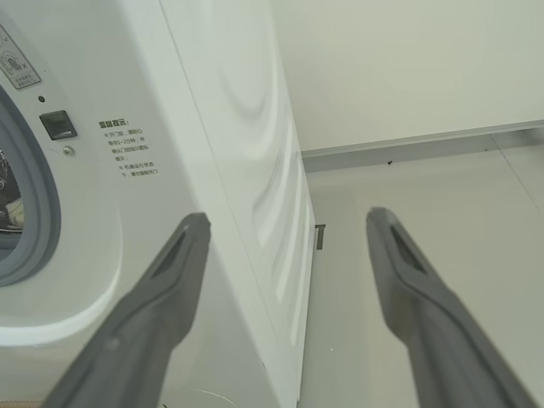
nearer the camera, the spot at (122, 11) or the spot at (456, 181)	The spot at (122, 11).
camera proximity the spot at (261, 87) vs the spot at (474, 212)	The spot at (261, 87).
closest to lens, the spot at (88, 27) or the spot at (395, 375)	The spot at (88, 27).
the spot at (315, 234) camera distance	0.855 meters.
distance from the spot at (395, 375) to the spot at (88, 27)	0.580 meters.
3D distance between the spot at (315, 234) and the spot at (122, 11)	0.674 meters.
